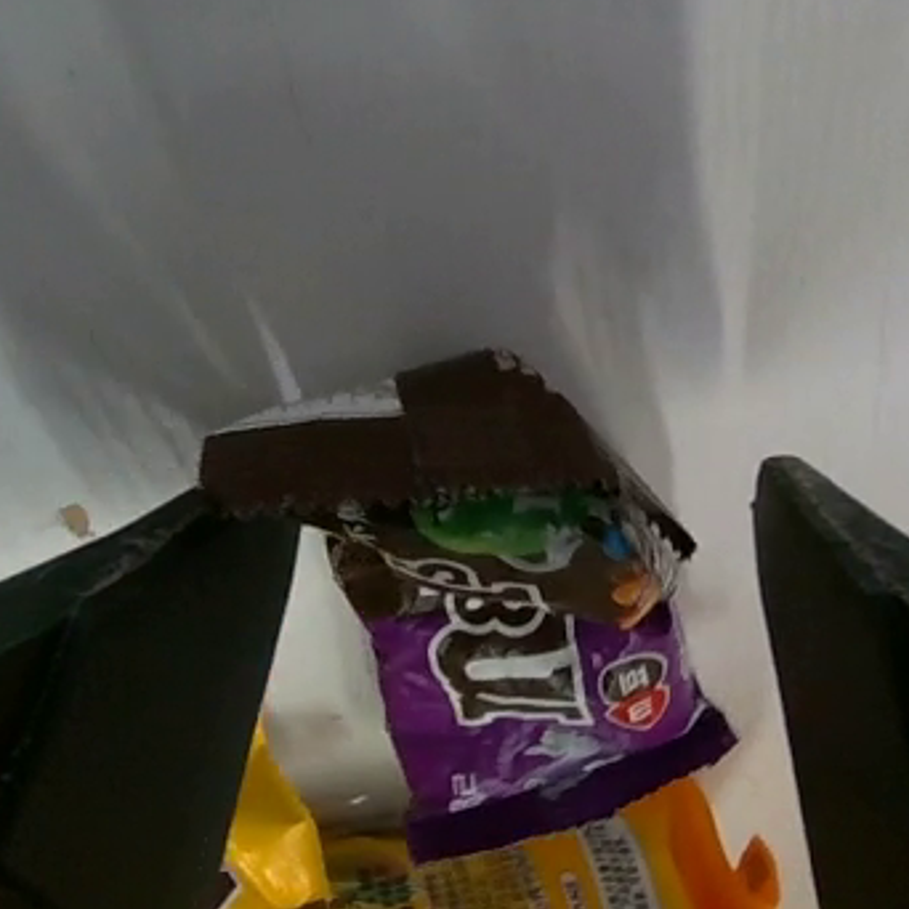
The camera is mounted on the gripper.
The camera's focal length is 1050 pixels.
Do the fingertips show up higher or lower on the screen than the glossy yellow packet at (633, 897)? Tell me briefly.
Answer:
In the image, the fingertips appear higher than the glossy yellow packet at (633, 897).
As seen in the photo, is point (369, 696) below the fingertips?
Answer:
Yes.
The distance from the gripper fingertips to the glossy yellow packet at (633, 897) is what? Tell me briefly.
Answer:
Approximately 0.120 m.
